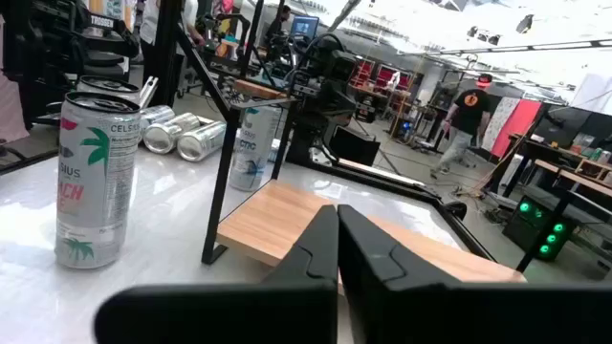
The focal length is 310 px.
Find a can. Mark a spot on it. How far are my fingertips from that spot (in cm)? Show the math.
Where the fingertips would meet: at (335, 224), depth ≈ 10.9 cm
Can: at (100, 118), depth ≈ 24.2 cm
Ahead = object depth - fingertip depth = 24.2 - 10.9 = 13.3 cm
Right of the fingertips ≈ -17.3 cm
Down from the fingertips ≈ -6.1 cm
Distance = sqrt(ahead^2 + right^2 + down^2) = sqrt(13.3^2 + (-17.3)^2 + (-6.1)^2) = 22.7 cm
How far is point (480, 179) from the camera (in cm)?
429.9
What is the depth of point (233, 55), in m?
2.208
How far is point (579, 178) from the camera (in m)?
2.716
